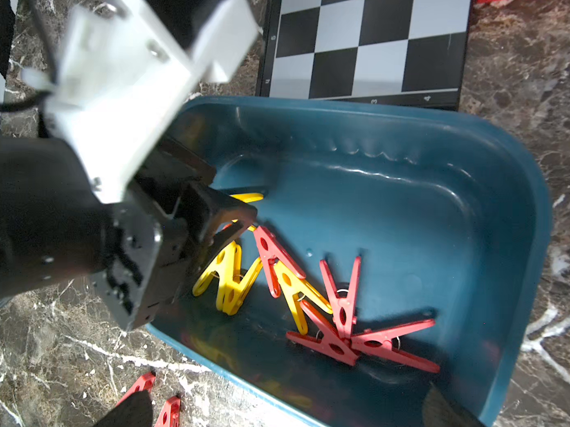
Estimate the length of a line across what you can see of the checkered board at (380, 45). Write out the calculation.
Physical span ≈ 14.2 cm
Edge pixels: (264, 38), (464, 51)
Span in the image = √((464 - 264)² + (51 - 38)²) = 200 px
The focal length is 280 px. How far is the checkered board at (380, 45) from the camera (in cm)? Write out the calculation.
Depth = focal length · physical span / span in the image = 280 · 14.2 / 200 = 19.9 cm
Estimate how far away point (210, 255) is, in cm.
18.0
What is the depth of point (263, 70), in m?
0.218
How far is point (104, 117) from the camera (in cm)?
10.0
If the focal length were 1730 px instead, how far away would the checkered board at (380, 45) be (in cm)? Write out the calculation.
Depth = focal length · physical span / span in the image = 1730 · 14.2 / 200 = 122.8 cm
